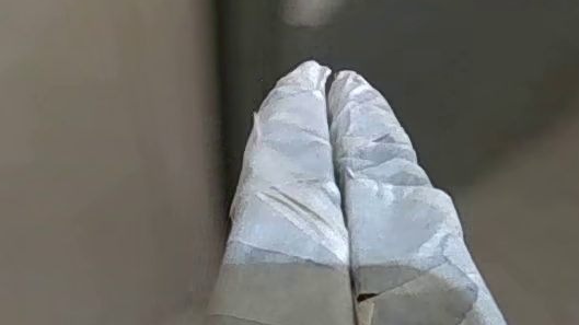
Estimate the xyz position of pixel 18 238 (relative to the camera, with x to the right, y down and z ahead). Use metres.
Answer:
(-0.251, 0.069, 0.658)

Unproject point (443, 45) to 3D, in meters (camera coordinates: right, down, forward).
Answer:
(0.151, -0.117, 0.722)

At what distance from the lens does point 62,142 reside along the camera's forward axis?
0.601 metres

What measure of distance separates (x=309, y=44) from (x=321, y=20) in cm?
2.3

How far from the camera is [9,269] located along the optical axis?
27.15 inches

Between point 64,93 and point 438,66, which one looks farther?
point 438,66

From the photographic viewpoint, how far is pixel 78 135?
60.7 centimetres

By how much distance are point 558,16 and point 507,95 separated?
0.454ft

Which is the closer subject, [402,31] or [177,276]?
[402,31]

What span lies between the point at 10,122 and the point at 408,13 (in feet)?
1.120

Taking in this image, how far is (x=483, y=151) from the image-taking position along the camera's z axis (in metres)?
1.101

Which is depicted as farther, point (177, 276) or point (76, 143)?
point (177, 276)

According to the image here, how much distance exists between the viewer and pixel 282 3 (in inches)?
20.12

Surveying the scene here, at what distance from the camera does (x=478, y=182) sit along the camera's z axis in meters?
1.178

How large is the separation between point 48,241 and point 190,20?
26.7 centimetres

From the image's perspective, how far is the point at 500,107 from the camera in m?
0.993

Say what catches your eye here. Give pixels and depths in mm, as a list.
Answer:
- lowest grey panel (439,6): 653 mm

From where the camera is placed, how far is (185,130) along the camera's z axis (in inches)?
27.79
